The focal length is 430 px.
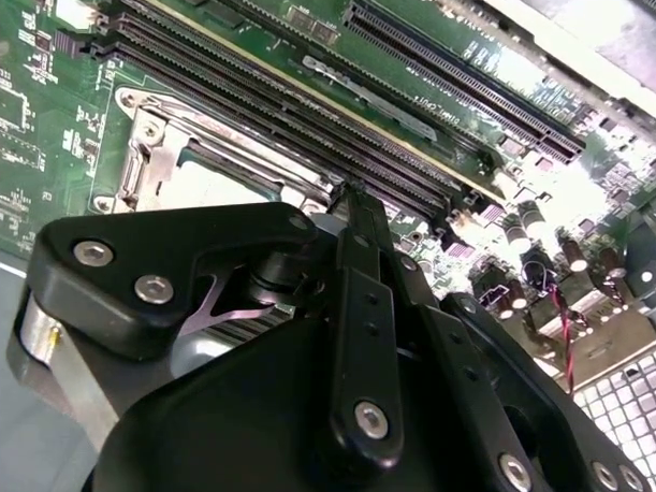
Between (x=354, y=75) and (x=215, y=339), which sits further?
(x=215, y=339)

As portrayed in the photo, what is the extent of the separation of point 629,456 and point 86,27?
0.23 meters

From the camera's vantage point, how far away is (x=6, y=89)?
0.16 metres

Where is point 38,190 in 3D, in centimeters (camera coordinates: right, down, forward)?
(-13.3, -2.5, 19.2)

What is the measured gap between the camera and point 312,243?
0.11 metres

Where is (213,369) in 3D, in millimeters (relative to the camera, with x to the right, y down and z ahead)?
(-18, 20, 69)

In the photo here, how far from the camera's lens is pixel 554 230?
0.566ft

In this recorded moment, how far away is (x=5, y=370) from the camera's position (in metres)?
0.19

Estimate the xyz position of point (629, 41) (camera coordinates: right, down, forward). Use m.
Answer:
(0.048, -0.033, 0.067)

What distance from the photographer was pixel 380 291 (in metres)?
0.10

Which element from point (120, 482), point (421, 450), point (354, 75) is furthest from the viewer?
point (354, 75)

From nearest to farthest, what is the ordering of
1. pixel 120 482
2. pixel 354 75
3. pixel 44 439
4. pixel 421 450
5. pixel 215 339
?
pixel 120 482, pixel 421 450, pixel 354 75, pixel 44 439, pixel 215 339

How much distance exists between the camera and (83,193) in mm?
190

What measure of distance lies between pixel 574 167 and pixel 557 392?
9.3 cm

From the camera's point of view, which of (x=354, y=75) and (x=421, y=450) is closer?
(x=421, y=450)

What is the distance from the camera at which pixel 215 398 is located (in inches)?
2.50

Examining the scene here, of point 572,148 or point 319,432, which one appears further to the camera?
point 572,148

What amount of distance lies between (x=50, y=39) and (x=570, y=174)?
19.4 cm

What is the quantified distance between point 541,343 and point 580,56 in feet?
0.49

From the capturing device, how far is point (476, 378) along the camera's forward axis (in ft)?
0.27

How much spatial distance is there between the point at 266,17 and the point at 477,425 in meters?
0.13

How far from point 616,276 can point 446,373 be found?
127mm

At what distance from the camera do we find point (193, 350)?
23.8 centimetres
